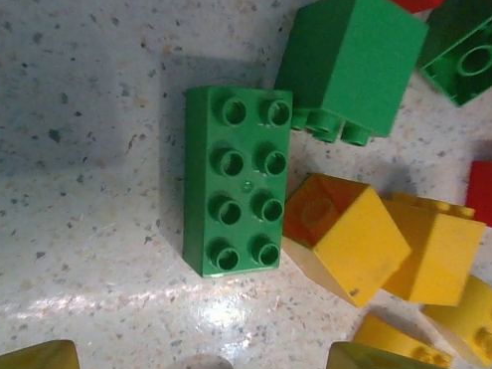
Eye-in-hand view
If the left half of the photo were blacked out, could you still see the red lego at <490, 190>? Answer in JSON. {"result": "yes"}
Looking at this photo, which side of the green brick at <237, 126> holds the red lego at <490, 190>, left or right? Answer in JSON. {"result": "right"}
